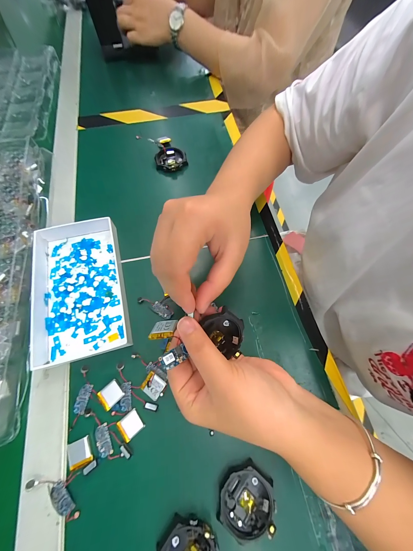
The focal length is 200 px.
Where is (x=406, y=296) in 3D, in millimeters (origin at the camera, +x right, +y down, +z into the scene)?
(182, 19, 184)

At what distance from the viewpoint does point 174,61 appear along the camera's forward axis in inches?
18.16

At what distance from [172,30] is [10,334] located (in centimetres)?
61.0

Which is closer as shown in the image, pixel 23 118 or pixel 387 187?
pixel 387 187

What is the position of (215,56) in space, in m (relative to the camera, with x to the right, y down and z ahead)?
(0.020, -0.490, 0.452)

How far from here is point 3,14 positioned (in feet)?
4.283

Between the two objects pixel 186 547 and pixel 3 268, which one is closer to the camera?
pixel 186 547

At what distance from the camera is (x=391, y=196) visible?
176 millimetres

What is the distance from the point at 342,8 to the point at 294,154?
17.55 inches

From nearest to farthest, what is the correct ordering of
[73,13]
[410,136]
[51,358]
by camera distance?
[410,136] < [51,358] < [73,13]

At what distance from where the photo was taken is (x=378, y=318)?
20.4 centimetres

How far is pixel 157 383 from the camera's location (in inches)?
8.77

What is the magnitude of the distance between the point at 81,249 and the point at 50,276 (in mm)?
52

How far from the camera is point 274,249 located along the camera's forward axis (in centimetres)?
29.4

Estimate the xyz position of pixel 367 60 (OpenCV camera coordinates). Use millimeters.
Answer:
(132, -175, 165)

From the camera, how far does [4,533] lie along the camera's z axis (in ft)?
0.742

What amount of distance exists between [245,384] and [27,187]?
410 millimetres

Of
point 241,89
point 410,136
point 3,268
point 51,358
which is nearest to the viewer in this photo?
point 410,136

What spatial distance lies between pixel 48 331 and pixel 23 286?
0.076 metres

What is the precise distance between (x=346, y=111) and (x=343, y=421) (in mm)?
265

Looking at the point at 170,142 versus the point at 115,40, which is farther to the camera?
the point at 115,40

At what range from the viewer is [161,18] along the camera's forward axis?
404 mm

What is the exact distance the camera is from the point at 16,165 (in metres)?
0.332
